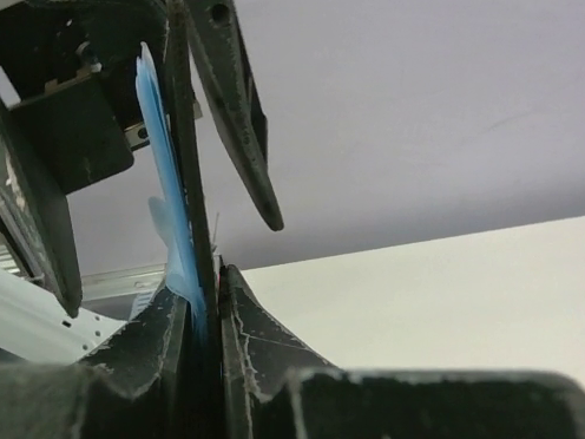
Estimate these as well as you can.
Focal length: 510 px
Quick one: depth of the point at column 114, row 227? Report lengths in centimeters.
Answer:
Roughly 74.7 centimeters.
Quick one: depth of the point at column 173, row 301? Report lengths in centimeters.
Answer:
Roughly 10.9 centimeters.
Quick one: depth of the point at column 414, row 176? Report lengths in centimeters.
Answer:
Roughly 73.7 centimeters.
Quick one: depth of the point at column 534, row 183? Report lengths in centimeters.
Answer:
Roughly 75.8 centimeters.
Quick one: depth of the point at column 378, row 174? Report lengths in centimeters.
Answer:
Roughly 73.2 centimeters.
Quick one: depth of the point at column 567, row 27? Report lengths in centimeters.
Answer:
Roughly 63.7 centimeters.
